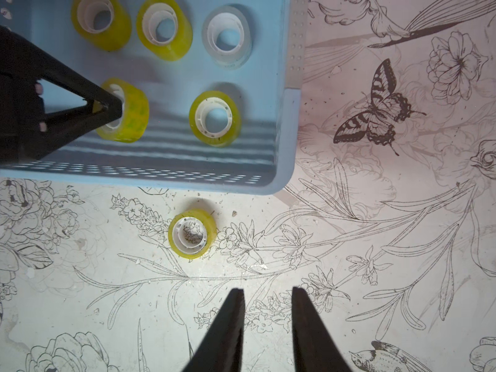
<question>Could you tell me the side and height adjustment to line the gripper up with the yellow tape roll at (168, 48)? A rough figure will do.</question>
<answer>10 centimetres to the left, 11 centimetres up.</answer>
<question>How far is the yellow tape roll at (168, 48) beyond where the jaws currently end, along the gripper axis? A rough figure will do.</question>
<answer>Around 17 centimetres.</answer>
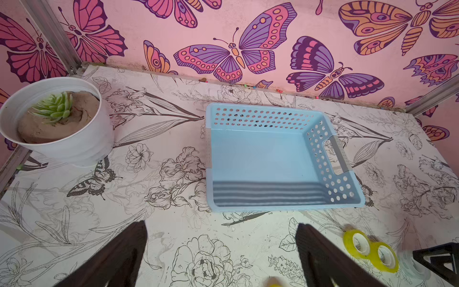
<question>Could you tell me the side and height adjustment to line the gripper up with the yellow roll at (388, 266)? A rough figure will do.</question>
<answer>33 centimetres to the right, 26 centimetres down.</answer>
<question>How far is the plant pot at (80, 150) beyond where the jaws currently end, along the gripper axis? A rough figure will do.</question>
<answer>Around 17 centimetres.</answer>
